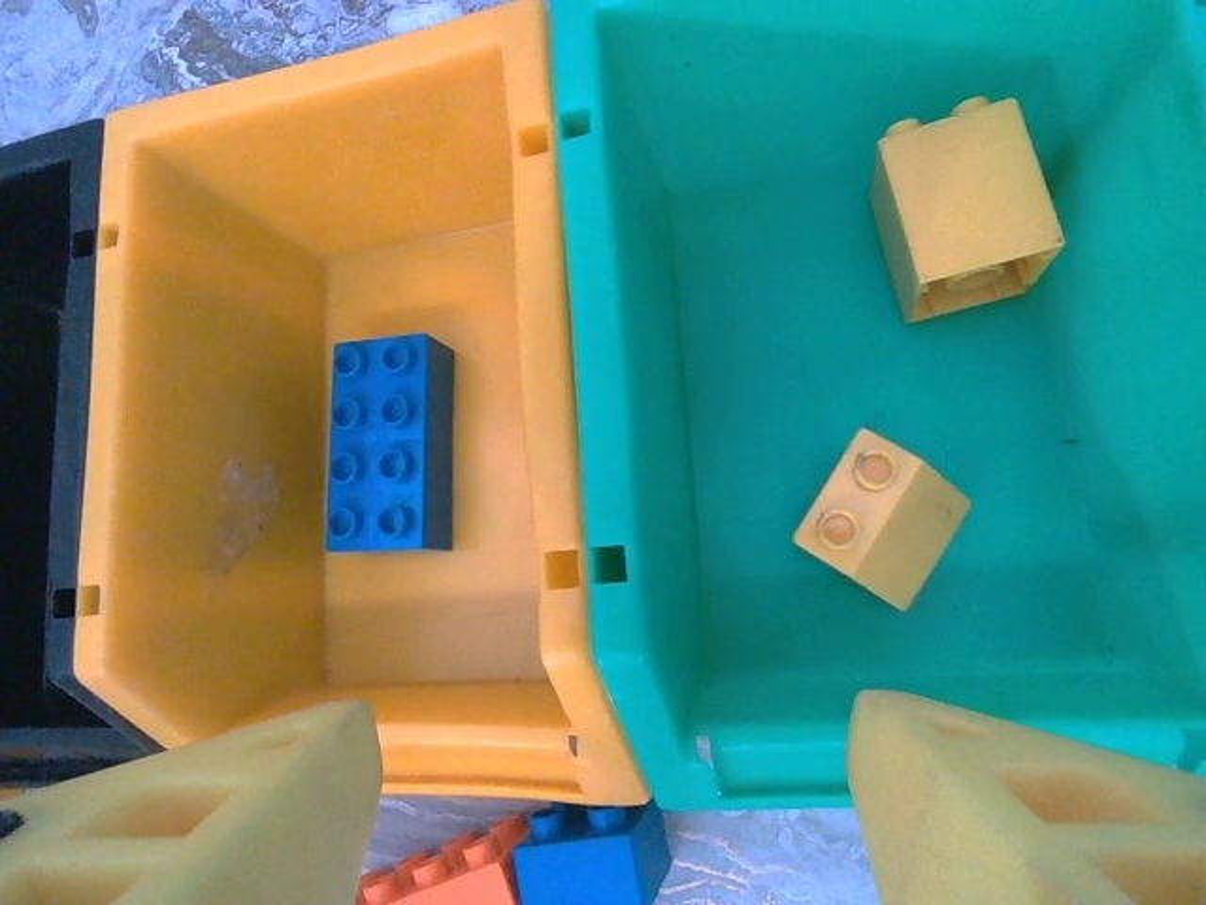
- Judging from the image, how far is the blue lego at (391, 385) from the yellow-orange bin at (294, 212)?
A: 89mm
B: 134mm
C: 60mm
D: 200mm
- C
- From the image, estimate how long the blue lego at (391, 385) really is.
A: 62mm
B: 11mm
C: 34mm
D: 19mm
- A
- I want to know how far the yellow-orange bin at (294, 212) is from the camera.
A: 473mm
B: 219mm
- B
